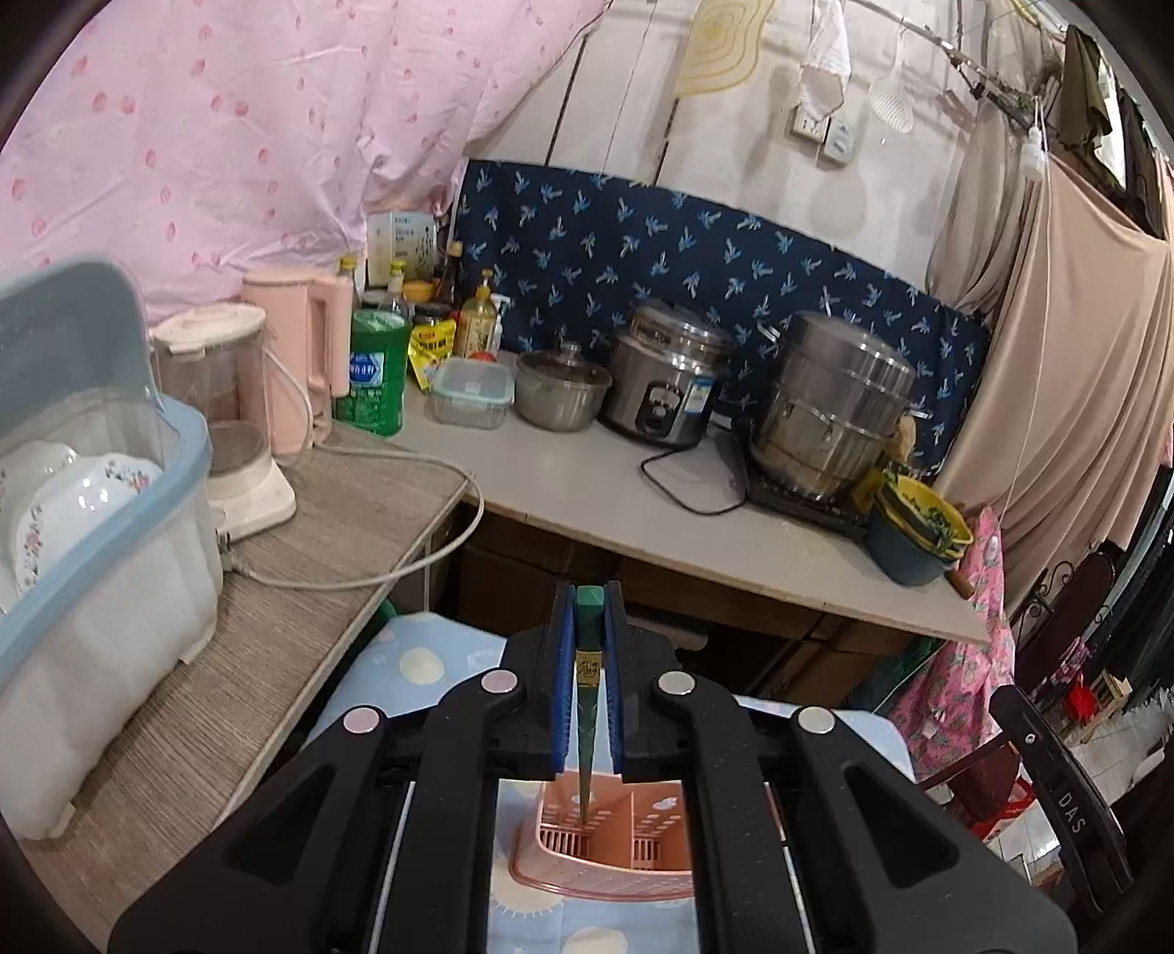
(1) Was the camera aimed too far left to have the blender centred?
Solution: no
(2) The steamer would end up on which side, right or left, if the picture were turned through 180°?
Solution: left
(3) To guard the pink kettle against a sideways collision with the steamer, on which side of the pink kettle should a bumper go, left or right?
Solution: right
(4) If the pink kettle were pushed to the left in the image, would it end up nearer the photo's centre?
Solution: no
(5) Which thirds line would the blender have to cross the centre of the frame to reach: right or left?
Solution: right
